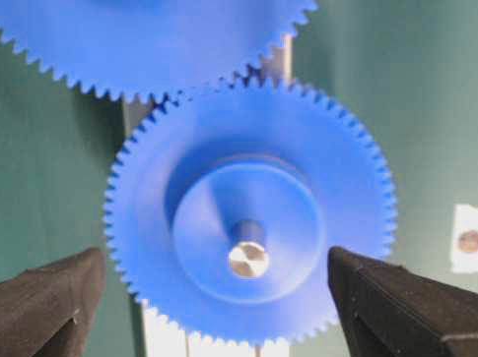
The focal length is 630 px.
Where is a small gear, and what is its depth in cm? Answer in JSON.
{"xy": [246, 177], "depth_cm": 20.5}
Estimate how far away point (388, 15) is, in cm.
24.2
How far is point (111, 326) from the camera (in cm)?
29.9
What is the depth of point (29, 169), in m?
0.271
